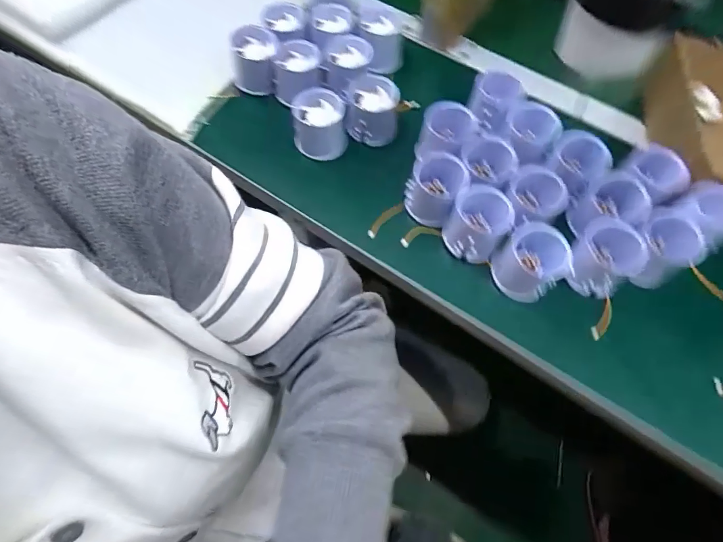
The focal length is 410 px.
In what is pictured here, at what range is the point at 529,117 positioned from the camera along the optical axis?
0.426 meters

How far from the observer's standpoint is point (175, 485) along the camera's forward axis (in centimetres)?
22.0

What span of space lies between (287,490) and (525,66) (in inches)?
21.94

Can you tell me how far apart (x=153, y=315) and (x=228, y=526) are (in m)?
0.303

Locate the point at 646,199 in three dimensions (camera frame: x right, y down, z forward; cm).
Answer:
(26.5, -6.6, 37.7)

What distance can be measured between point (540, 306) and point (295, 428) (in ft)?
0.996

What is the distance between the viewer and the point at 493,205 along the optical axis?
15.38 inches

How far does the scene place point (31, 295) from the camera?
0.556ft

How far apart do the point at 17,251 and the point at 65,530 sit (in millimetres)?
137

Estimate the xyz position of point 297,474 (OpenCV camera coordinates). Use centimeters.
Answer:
(-3.4, 10.8, 21.4)

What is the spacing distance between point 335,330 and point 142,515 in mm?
142

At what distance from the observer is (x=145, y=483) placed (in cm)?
20.8

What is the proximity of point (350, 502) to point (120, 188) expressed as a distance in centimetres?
18.5

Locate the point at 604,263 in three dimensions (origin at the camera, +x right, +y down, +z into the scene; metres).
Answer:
(0.220, -0.007, 0.367)

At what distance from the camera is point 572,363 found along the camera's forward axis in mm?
438

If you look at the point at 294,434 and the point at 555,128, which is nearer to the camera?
the point at 294,434

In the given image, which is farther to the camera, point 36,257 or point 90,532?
point 90,532

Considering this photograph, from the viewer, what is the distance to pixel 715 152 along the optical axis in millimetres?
528

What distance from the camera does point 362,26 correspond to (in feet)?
1.634

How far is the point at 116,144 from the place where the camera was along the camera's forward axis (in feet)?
0.585

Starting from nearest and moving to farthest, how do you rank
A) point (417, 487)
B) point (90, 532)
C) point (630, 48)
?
point (90, 532), point (630, 48), point (417, 487)

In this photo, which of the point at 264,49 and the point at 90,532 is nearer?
the point at 90,532

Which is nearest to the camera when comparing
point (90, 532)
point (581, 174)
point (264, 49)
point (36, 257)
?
point (36, 257)
